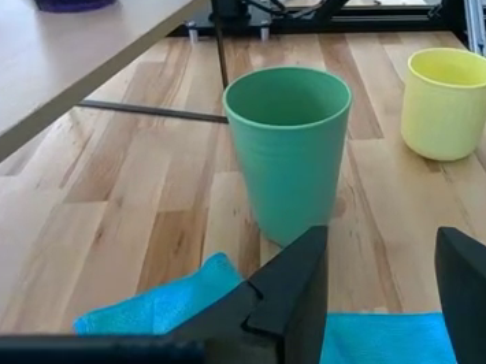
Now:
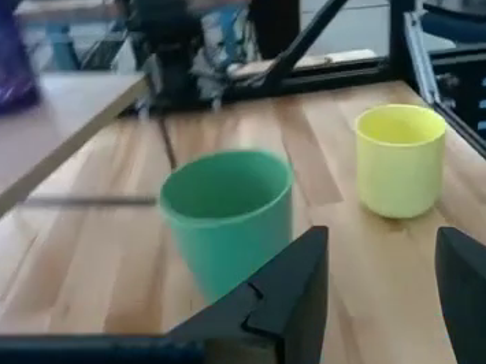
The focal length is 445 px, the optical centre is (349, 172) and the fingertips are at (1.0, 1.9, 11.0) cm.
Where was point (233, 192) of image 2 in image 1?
[292, 101]
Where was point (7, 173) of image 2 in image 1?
[75, 68]
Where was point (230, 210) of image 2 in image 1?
[288, 118]
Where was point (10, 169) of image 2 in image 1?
[79, 64]
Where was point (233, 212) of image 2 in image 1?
[290, 121]
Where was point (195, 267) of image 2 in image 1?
[246, 170]
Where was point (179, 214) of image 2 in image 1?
[238, 116]
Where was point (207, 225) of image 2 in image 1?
[270, 127]
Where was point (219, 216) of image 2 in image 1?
[277, 123]
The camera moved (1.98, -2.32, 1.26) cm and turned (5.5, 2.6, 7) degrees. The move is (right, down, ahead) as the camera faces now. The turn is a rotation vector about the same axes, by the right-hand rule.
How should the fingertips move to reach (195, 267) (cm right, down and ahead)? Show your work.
Same point in image 1: (246, 170)
Lens distortion: small
Without the rotation = (246, 170) rotated by (-5.5, -2.6, -7) degrees = (227, 227)
Parallax in y = 227 - 267 = -40 px
Pixels from centre = 227 - 172 = 55 px
Depth = (focal length * move down - pixels from centre * move ahead) / parallax = (445 * (-2.32) - 55 * 1.26) / (-40) = (-1032.4 - 69.3) / (-40) = -1101.7 / (-40) = 27.5 cm
Right of the camera = (x - centre x) * depth / focal length = (195 - 349) * 27.5 / 445 = -9.5 cm
Down from the camera = (y - centre y) * depth / focal length = (267 - 172) * 27.5 / 445 = 5.9 cm
Offset = (right, down, depth) - fingertips = (-9.5, 5.9, 27.5) - (1.0, 1.9, 11.0) = (-10.5, 4.0, 16.5) cm
Between the fingers? no
